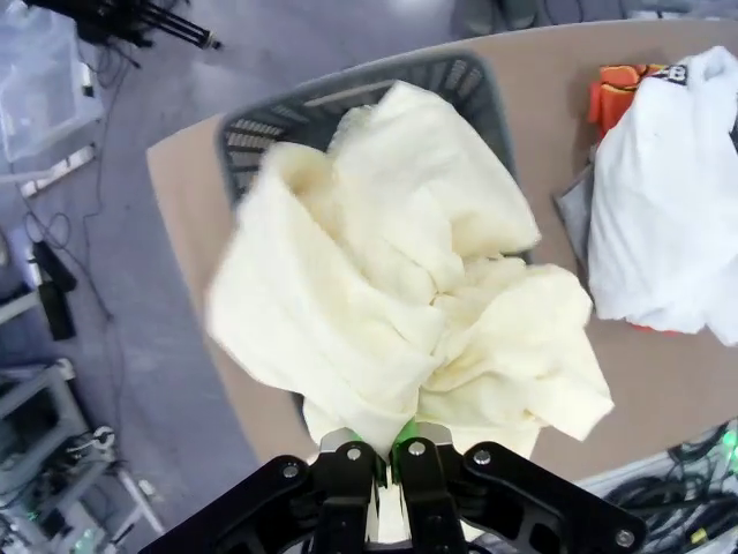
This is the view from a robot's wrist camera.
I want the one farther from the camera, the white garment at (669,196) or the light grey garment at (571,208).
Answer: the light grey garment
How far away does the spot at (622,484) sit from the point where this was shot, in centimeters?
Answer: around 68.1 centimeters
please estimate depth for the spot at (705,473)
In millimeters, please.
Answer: around 657 millimeters
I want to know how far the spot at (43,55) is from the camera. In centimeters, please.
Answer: around 113.2 centimeters
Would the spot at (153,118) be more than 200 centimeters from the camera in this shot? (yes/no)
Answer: no
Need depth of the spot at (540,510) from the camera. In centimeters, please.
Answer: around 8.0 centimeters
